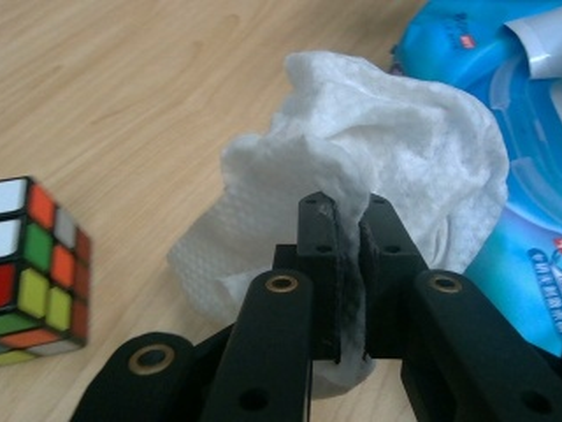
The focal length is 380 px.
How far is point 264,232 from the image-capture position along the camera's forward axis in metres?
0.12

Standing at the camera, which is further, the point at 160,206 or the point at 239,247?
the point at 160,206

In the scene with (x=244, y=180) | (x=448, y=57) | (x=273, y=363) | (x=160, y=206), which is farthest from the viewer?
(x=160, y=206)

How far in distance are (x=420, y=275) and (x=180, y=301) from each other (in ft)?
0.46

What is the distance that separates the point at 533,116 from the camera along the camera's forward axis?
160mm

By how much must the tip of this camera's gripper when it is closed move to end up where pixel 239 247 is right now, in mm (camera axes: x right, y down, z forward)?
(-31, 4, 16)

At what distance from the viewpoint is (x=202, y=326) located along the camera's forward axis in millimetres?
181

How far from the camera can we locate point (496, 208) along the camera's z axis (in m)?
0.12

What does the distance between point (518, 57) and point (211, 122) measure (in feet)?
0.57

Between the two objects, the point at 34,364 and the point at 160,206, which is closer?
the point at 34,364

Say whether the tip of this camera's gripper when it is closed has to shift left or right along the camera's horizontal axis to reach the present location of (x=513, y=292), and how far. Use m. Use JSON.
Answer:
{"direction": "right", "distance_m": 0.063}

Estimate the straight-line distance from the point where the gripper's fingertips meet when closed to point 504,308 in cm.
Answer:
6.6

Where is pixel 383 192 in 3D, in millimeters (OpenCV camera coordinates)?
(29, -5, 107)

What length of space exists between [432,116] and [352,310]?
0.191 ft

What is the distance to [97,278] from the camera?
0.19 metres

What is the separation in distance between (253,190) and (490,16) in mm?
170

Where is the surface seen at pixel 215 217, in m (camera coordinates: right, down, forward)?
(-0.021, 0.002, 0.127)

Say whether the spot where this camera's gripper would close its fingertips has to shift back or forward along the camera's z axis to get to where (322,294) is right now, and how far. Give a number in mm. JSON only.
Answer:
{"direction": "back", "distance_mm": 35}

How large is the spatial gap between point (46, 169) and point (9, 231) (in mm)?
96

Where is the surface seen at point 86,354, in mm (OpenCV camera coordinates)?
(-87, 64, 175)

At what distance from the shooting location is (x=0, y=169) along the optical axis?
0.23m

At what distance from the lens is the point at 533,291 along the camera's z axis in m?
0.12

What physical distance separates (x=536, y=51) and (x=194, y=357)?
0.20 meters

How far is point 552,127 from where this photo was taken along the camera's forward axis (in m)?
0.16

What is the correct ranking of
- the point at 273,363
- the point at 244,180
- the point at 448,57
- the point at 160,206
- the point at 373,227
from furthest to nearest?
the point at 160,206 → the point at 448,57 → the point at 244,180 → the point at 373,227 → the point at 273,363

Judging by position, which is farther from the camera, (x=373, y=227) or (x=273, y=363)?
(x=373, y=227)

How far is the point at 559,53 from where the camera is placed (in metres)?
0.17
